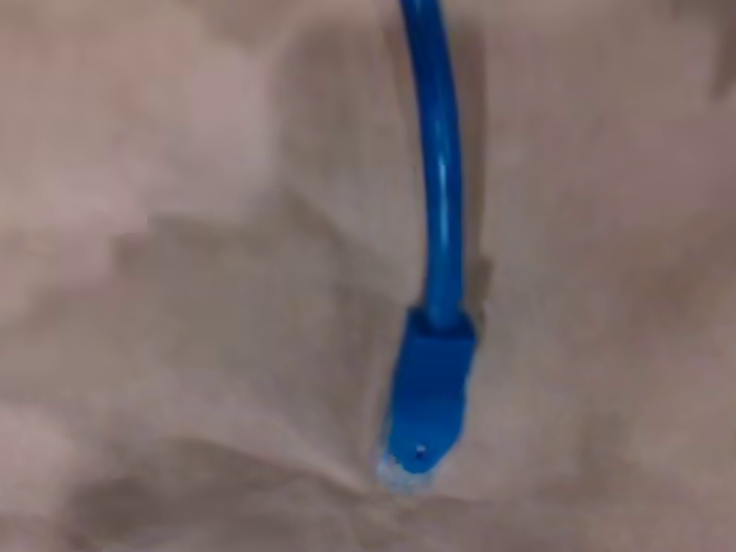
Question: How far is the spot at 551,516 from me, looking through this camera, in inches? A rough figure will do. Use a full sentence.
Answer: From the viewpoint of this photo, the spot at 551,516 is 9 in away.

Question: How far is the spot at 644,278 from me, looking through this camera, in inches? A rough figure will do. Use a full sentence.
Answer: From the viewpoint of this photo, the spot at 644,278 is 8 in away.

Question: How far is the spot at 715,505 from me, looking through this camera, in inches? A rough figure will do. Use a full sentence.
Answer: From the viewpoint of this photo, the spot at 715,505 is 9 in away.

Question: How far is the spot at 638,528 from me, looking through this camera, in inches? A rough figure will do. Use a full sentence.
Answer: From the viewpoint of this photo, the spot at 638,528 is 9 in away.

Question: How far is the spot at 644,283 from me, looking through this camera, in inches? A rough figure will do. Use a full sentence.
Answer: From the viewpoint of this photo, the spot at 644,283 is 8 in away.

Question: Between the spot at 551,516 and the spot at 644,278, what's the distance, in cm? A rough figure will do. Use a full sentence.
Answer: The actual distance between the spot at 551,516 and the spot at 644,278 is close to 7 cm.

